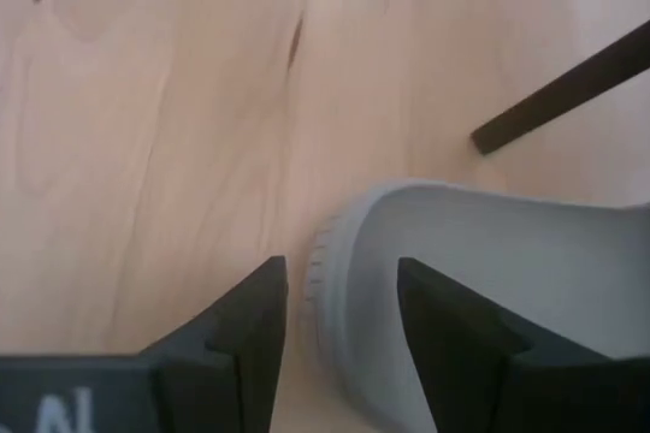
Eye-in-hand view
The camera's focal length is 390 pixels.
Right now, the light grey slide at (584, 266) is 10.0cm from the gripper tips.
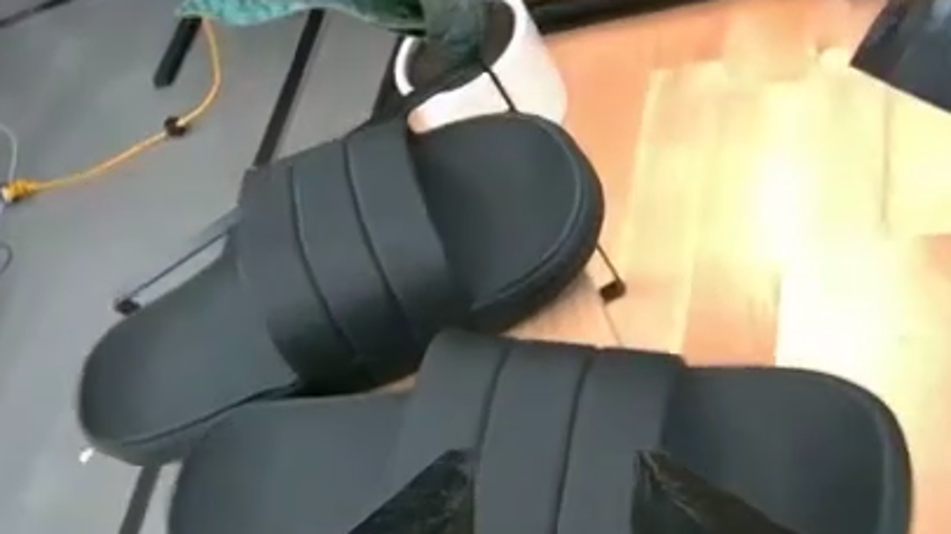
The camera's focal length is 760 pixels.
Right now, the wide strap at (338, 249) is 15.3cm from the gripper tips.
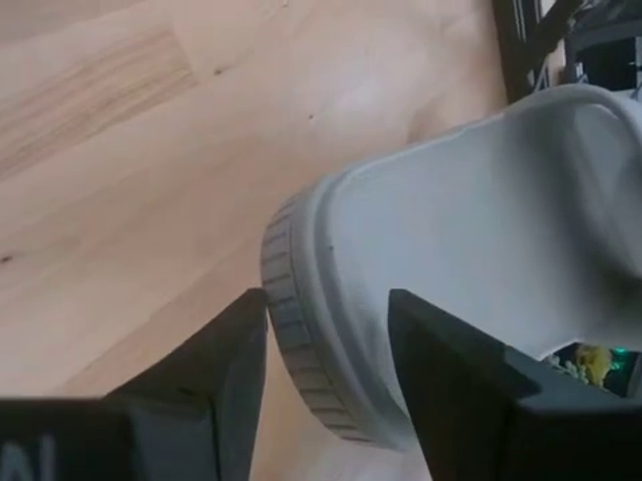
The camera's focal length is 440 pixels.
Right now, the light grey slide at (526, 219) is 11.1cm from the gripper tips.
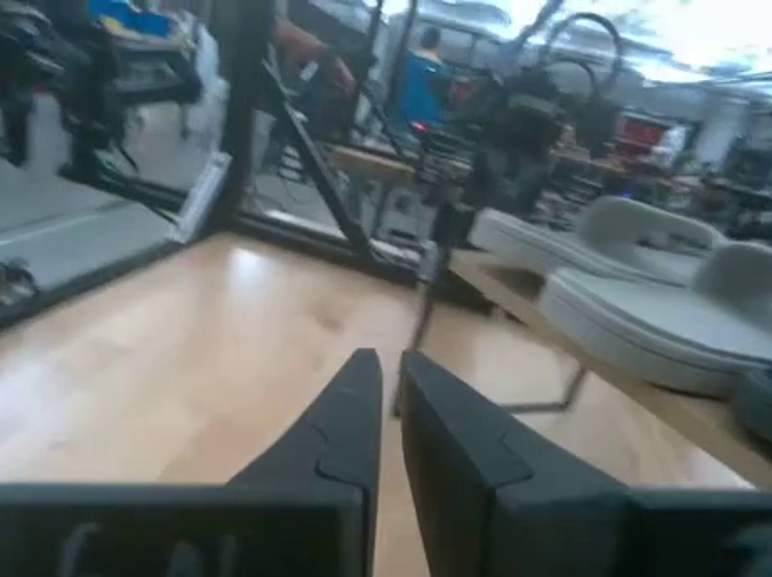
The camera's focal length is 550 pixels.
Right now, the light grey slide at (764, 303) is 31.0cm from the gripper tips.
